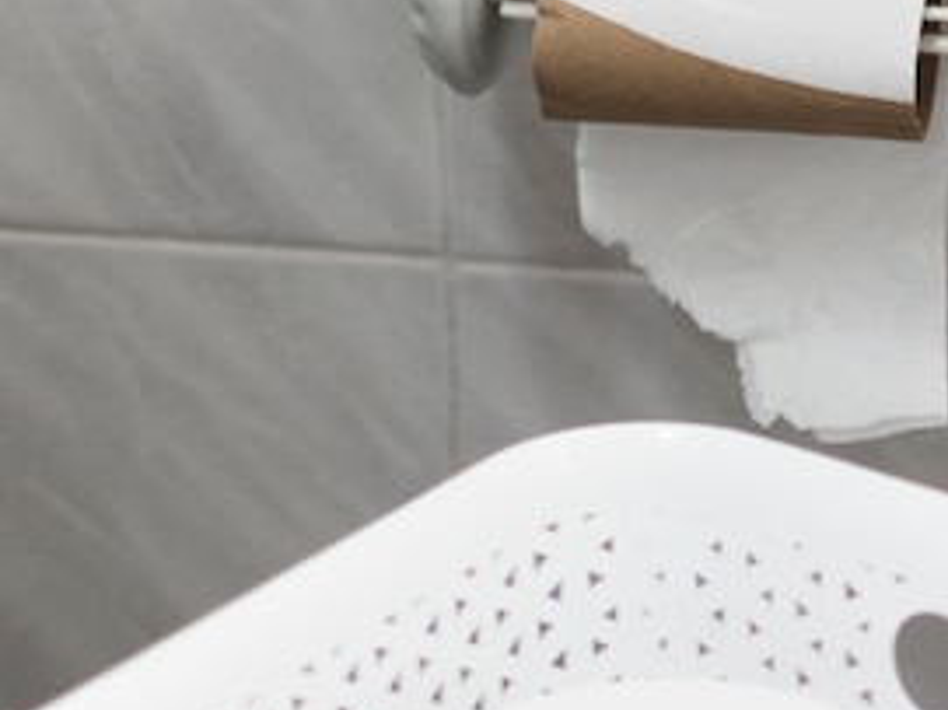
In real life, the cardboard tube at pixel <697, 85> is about 10 centimetres long.
